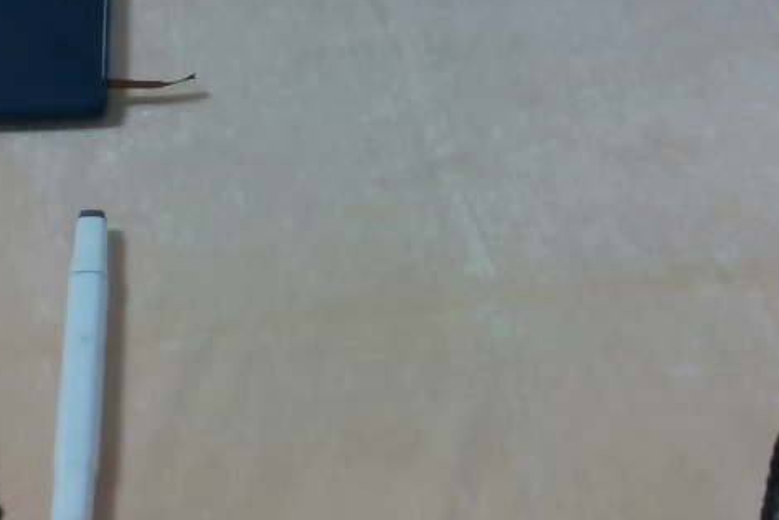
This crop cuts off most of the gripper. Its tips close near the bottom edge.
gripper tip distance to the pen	27.5 centimetres.
